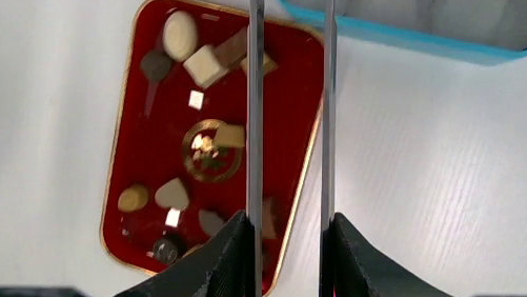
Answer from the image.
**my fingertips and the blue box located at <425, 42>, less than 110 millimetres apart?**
No

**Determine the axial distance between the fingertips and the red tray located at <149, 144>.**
170 millimetres from the fingertips.

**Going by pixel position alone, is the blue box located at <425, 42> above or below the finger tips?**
The blue box located at <425, 42> appears above the finger tips in the shot.

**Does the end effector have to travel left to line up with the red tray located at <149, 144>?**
Yes

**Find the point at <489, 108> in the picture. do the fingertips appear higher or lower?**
The fingertips are lower in the picture.

